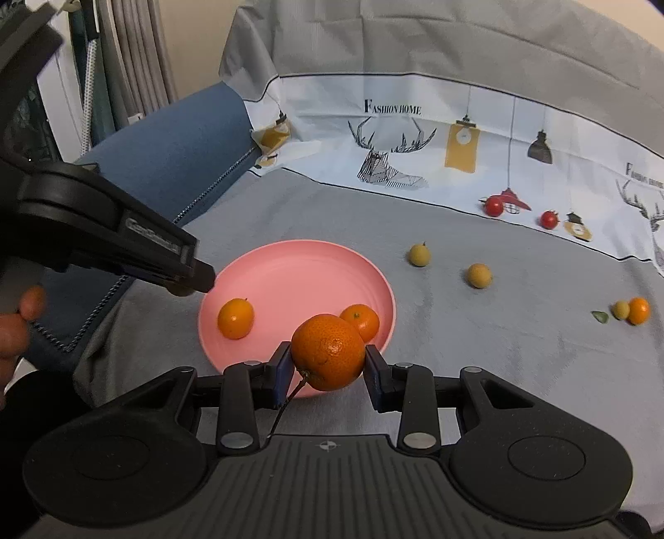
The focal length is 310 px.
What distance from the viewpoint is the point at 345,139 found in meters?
0.606

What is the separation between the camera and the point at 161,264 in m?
0.113

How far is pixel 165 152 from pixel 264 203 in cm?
17.6

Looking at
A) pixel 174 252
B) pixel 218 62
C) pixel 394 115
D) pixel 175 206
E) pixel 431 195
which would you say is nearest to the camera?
pixel 174 252

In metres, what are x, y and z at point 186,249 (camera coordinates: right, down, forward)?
(-0.063, -0.013, 0.128)

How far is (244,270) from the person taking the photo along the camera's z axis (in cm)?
35.5

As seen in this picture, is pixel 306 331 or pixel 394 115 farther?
pixel 394 115

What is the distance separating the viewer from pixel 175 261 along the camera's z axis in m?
0.121

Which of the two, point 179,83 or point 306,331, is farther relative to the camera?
point 179,83

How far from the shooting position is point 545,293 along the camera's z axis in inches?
12.95

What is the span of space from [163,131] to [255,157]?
0.737 feet

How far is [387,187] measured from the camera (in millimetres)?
504

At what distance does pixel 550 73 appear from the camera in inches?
15.54

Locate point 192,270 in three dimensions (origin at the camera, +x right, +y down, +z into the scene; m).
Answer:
(-0.063, -0.003, 0.133)

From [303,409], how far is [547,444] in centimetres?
23.4

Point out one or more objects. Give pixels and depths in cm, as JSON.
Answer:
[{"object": "grey bedsheet", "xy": [456, 331], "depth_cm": 30.5}]

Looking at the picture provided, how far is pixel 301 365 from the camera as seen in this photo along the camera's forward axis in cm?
12.4

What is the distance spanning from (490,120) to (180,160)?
556 mm
